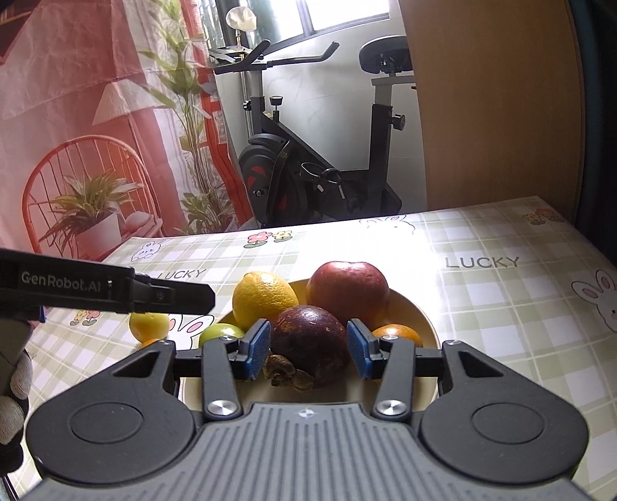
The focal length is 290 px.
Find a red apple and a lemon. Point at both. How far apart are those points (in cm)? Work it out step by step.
Red apple: pixel (350, 291), depth ≈ 20.8 cm
Lemon: pixel (262, 295), depth ≈ 22.6 cm
Offset across the image ≈ 6.7 cm
Depth offset = 22.6 - 20.8 = 1.8 cm
Distance = √(offset across the image² + depth offset²) = √(6.7² + 1.8²) = 6.9 cm
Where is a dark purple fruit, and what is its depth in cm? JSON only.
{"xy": [309, 357], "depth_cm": 16.4}
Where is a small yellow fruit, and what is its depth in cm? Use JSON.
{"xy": [146, 326], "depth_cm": 25.8}
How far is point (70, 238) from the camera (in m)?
0.57
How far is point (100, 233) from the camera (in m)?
0.64
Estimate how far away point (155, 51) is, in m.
0.69
